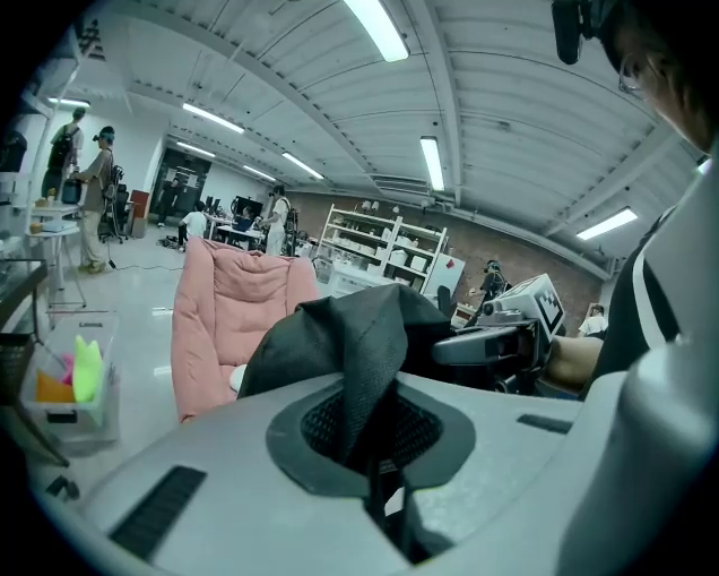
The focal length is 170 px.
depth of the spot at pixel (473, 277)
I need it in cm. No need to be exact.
330 centimeters.
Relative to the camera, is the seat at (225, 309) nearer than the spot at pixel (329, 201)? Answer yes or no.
Yes.
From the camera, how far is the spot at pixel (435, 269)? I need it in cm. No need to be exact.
317 centimeters.
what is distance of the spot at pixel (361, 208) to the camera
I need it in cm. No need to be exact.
419 centimeters.
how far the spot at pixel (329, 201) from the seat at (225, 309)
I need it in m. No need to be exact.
4.89 meters.
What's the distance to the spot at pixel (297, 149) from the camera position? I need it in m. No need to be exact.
3.34 meters.
